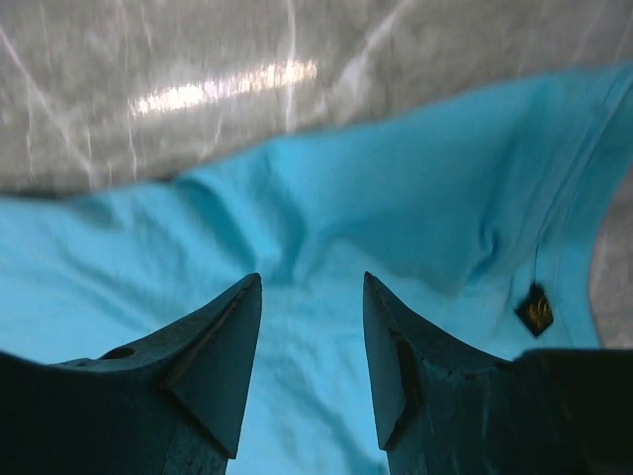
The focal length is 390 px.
Q: how far away is the spot at 479,153 from the camera in this shot
A: 0.15 metres
Q: how far away is the spot at 153,123 from the camera in this shot
A: 0.18 metres
Q: how far away is the spot at 387,457 from the camera in this shot
A: 0.09 metres
Q: how far away is the spot at 179,377 from the camera in this shot
A: 0.07 metres
Q: how far away is the spot at 398,439 from the camera in this shot
A: 0.08 metres
